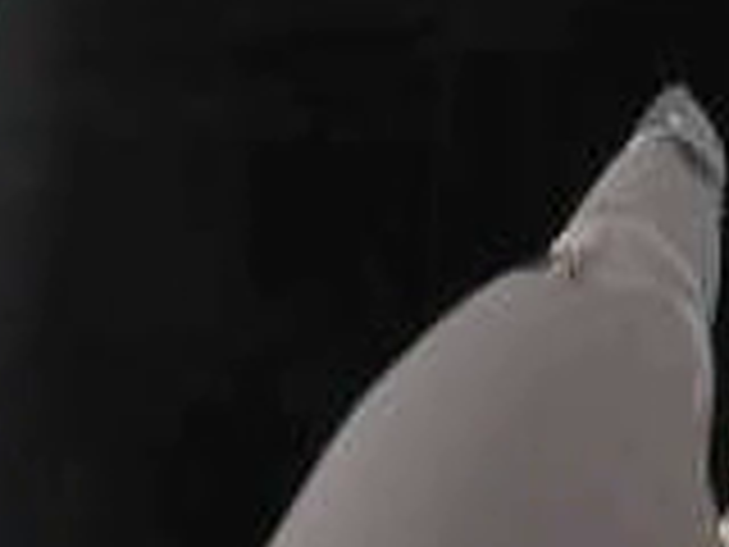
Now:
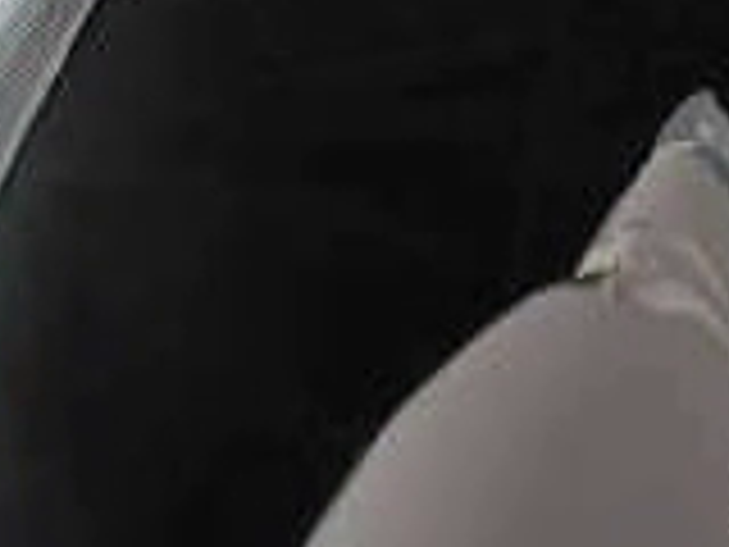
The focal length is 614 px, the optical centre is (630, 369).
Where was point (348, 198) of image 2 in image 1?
[266, 93]
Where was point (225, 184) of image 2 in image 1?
[142, 93]
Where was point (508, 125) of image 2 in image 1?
[424, 4]
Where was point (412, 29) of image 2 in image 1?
out of view
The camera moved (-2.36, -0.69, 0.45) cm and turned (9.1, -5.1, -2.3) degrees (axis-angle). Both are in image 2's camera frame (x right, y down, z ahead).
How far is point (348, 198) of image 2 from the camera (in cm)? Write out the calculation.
In image 1: (266, 93)
Lens distortion: too large to triangulate
Estimated depth ≈ 80.3 cm
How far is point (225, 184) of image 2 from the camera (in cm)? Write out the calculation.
In image 1: (142, 93)
Lens distortion: too large to triangulate
Estimated depth ≈ 84.8 cm
